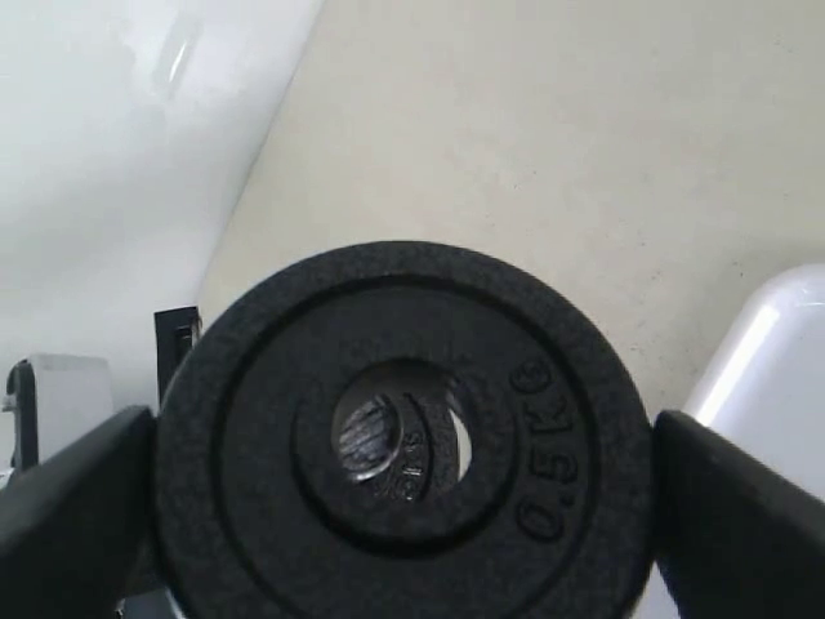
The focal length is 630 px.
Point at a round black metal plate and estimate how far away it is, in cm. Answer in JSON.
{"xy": [267, 531], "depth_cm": 8.2}
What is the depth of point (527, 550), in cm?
7.2
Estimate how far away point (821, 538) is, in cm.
6.7
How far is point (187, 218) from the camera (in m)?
0.815
